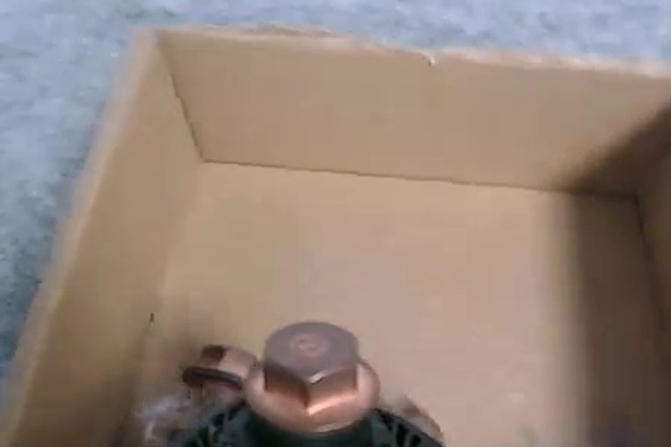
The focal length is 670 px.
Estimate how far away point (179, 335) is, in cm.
18.9
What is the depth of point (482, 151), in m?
0.206
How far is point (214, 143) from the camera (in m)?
0.213
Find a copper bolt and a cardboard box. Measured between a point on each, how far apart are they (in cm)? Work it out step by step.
Copper bolt: pixel (311, 385), depth ≈ 9.5 cm
Cardboard box: pixel (543, 237), depth ≈ 21.0 cm
Gap across the image ≈ 7.2 cm
Depth gap = 21.0 - 9.5 = 11.5 cm
Distance = √(gap across the image² + depth gap²) = √(7.2² + 11.5²) = 13.6 cm
